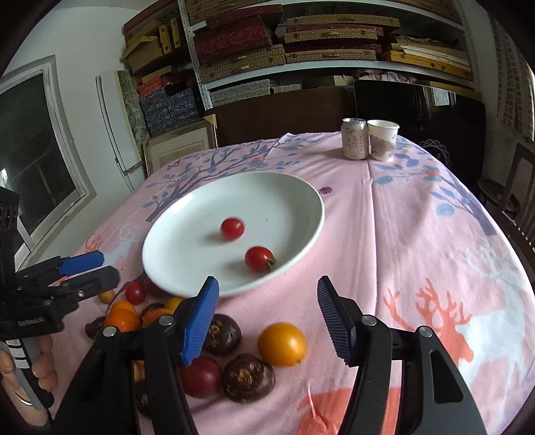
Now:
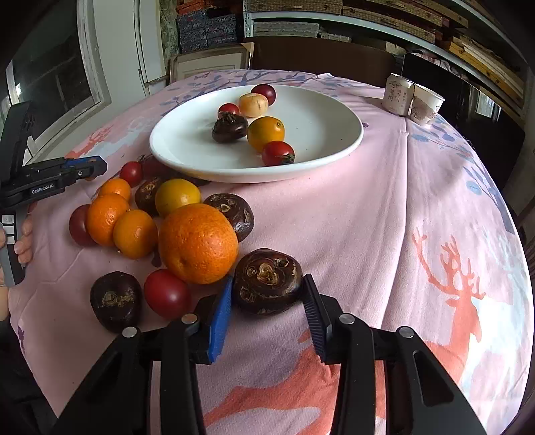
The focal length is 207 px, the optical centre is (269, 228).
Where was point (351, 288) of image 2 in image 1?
[332, 363]
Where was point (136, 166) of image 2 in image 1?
[138, 287]
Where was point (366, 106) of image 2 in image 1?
[328, 164]
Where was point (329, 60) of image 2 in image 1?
[286, 113]
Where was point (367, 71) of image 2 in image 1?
[325, 112]
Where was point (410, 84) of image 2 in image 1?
[363, 125]
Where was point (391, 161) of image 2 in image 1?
[358, 224]
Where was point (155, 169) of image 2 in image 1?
[155, 289]
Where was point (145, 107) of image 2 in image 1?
[129, 210]
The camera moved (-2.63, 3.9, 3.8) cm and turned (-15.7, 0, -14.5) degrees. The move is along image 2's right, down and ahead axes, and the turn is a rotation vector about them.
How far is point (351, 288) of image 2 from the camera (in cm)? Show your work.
Same point in image 1: (332, 363)
Lens distortion: too large to triangulate
Depth by eye ≈ 12.3 cm
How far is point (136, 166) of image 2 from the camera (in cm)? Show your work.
Same point in image 1: (138, 287)
Lens distortion: too large to triangulate
Depth by eye ≈ 18.4 cm
